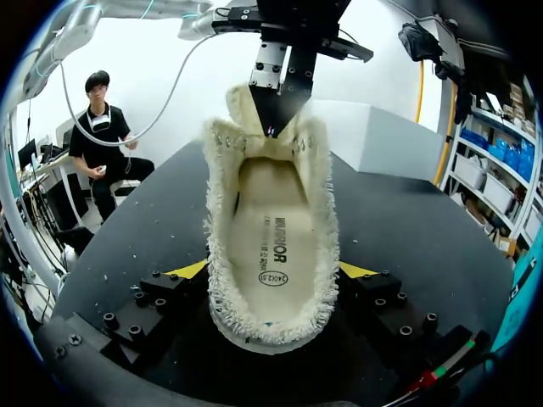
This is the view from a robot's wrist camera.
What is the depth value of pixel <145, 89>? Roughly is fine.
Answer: Approx. 109 cm
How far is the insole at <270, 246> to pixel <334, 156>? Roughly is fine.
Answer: Approx. 37 cm
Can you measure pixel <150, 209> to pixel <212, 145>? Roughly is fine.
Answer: Approx. 14 cm
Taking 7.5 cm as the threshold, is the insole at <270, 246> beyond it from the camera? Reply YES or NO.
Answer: YES
